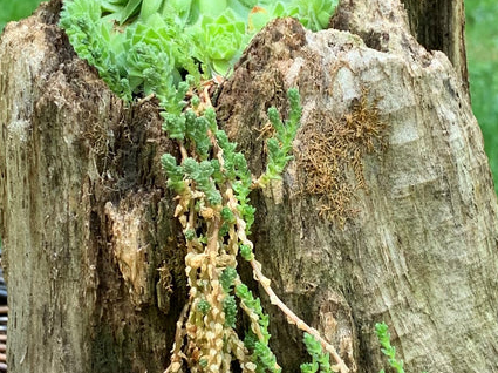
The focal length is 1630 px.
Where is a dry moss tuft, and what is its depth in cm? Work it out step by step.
Position in the image: (339, 156)
Endpoints: (318, 214), (363, 90)
Size in the image = √((363 - 318)² + (214 - 90)²) = 132 px
Actual size ≈ 4.4 cm
Depth = focal length × actual size / size in the image = 1630 × 4.4 / 132 = 54.3 cm
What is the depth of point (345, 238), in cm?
54.7
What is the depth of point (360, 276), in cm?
55.1
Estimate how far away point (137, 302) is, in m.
0.56
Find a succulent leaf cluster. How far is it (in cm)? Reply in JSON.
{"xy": [190, 0], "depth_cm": 57.8}
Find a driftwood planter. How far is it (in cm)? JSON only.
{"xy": [350, 256], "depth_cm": 54.9}
